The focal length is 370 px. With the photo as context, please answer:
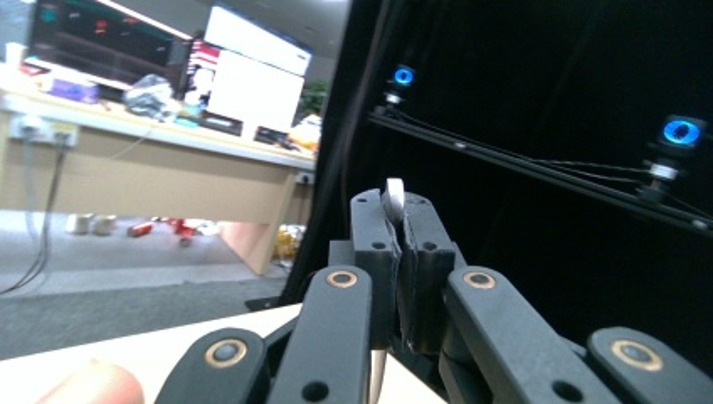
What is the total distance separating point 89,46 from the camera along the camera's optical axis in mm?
1628

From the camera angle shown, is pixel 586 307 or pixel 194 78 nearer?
pixel 586 307

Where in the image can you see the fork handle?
(392, 196)

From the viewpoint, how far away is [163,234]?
2263 mm

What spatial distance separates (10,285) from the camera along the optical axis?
1.443m

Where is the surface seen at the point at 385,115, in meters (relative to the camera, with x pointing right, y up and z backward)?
(0.123, 0.367, -1.542)

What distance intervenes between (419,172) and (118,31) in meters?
1.529

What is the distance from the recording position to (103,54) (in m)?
1.667

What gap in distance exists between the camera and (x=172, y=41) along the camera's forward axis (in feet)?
5.971

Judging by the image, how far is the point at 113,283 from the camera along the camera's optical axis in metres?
1.665

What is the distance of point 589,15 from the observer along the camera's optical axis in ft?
3.727

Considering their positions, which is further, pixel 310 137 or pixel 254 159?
pixel 310 137

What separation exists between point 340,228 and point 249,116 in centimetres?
92.5

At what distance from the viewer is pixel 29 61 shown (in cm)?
148.0

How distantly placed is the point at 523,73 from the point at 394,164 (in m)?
0.586

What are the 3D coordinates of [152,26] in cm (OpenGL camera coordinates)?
(-98.9, 85.2, -175.1)

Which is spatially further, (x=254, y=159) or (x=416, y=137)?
(x=254, y=159)

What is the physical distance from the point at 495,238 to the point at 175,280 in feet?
5.048
